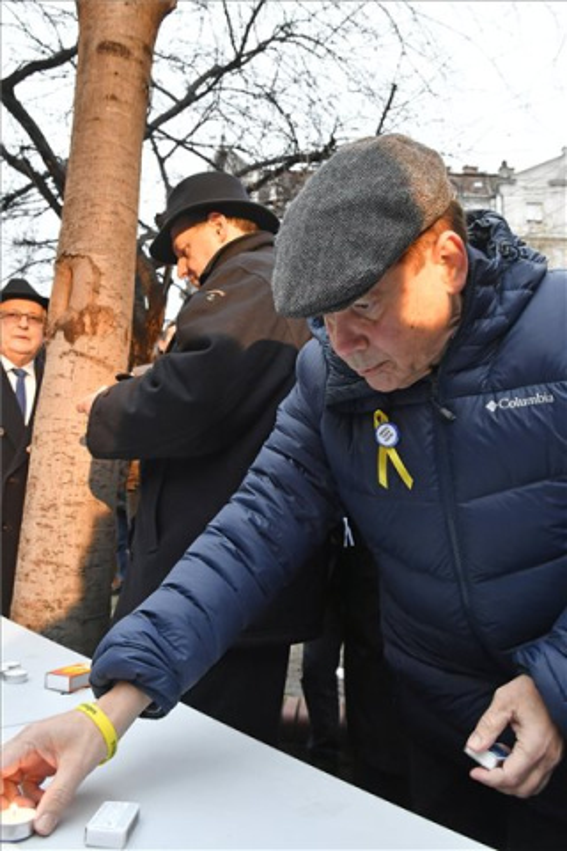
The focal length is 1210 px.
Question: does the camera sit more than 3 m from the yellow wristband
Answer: No.

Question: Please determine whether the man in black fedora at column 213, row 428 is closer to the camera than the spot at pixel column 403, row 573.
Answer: No.

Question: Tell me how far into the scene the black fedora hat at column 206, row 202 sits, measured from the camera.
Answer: Approx. 2.70 m.

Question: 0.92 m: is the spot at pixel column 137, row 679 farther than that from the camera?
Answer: Yes.

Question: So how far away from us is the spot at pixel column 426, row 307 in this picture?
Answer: Approx. 1.80 m.

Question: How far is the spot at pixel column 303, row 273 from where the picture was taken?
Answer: Approx. 1.74 m.

